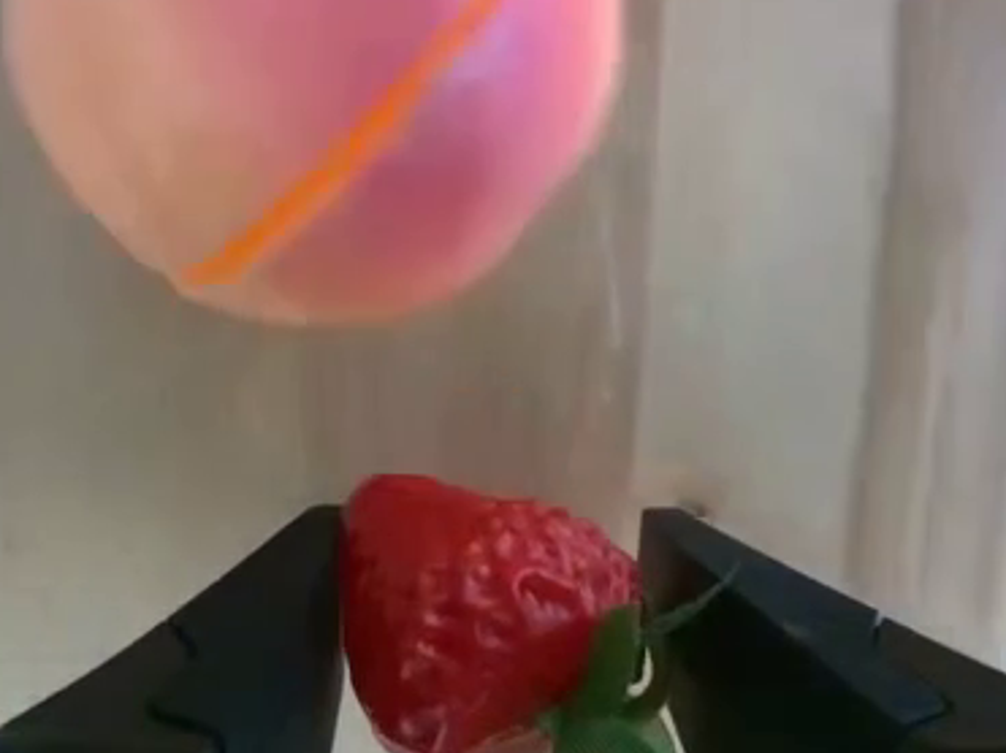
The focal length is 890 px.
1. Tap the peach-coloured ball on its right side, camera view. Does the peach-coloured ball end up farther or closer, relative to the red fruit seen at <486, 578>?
Farther
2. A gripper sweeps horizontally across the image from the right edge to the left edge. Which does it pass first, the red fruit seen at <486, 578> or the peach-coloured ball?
The red fruit
